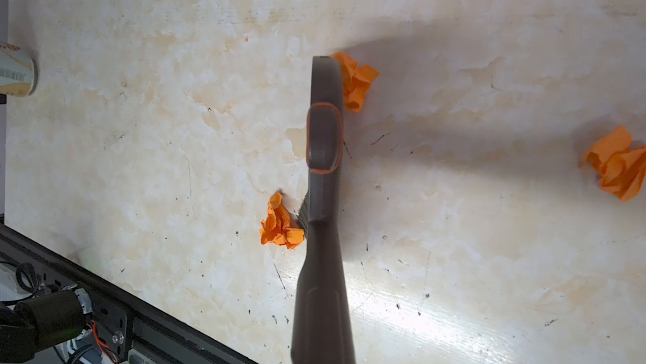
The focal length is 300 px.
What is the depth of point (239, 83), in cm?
29.8
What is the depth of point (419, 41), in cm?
22.9
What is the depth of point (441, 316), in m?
0.235
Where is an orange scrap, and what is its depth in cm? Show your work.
Pixel: (623, 166)
Edges: (594, 143), (643, 182)
Apparent size = √((643 - 594)² + (182 - 143)²) = 63 px
True size ≈ 3.6 cm
Distance = focal length × true size / apparent size = 300 × 3.6 / 63 = 17.1 cm
